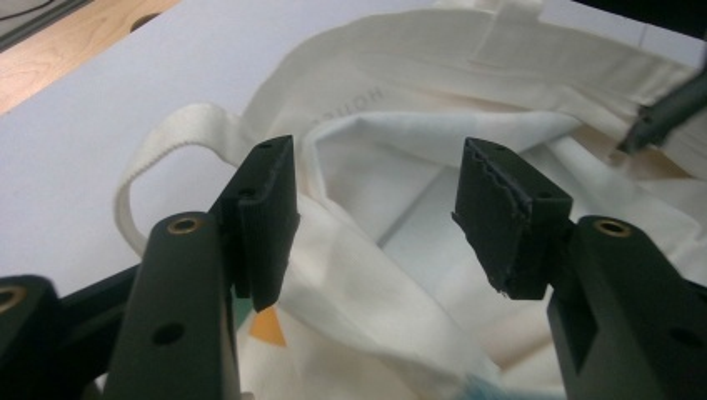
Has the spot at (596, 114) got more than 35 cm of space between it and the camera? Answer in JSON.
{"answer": false}

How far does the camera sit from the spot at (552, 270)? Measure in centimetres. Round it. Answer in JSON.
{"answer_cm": 8}

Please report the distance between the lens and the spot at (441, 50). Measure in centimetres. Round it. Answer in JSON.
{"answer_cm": 20}

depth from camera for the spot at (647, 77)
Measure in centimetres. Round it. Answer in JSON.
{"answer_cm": 21}

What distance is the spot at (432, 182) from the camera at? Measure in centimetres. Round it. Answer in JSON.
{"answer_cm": 24}

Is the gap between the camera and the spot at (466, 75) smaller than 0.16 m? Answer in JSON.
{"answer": false}

